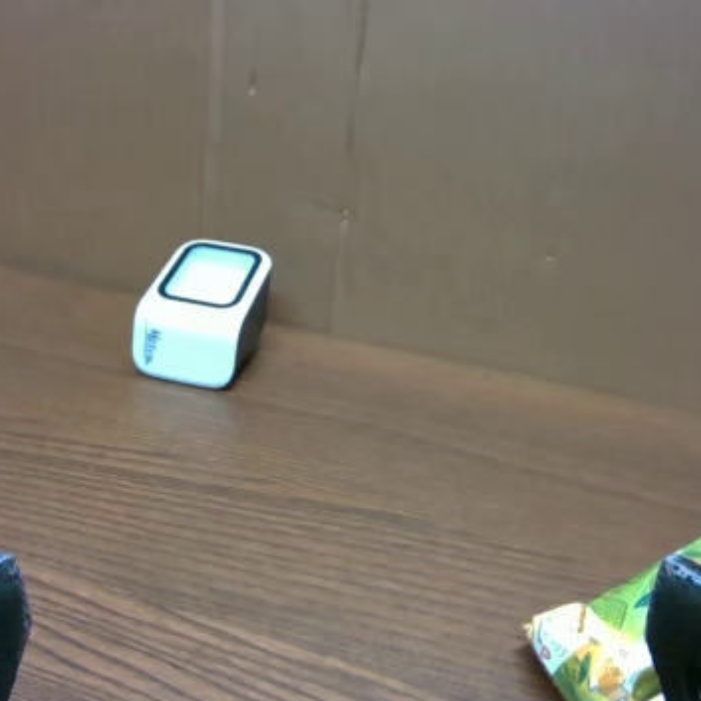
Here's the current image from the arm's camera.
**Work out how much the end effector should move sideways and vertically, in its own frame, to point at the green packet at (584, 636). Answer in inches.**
4.3 in right, then 6.3 in down.

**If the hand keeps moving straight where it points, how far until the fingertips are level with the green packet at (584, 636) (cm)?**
13.5 cm.

